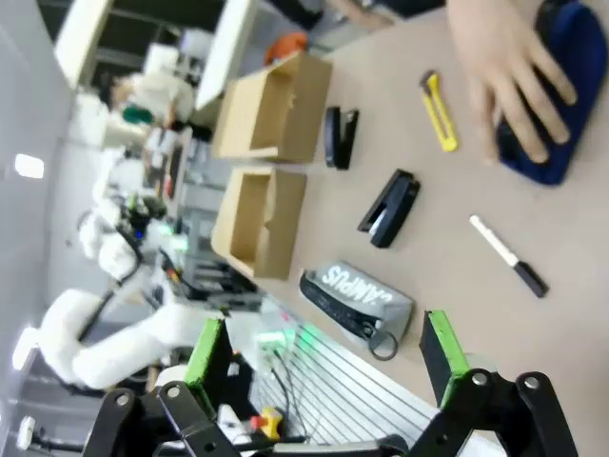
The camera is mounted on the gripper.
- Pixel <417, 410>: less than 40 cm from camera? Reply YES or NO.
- NO
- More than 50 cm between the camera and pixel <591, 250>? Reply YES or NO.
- NO
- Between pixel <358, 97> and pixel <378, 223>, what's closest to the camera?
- pixel <378, 223>
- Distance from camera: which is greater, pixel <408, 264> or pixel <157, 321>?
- pixel <157, 321>
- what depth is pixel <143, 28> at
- 437.5 cm
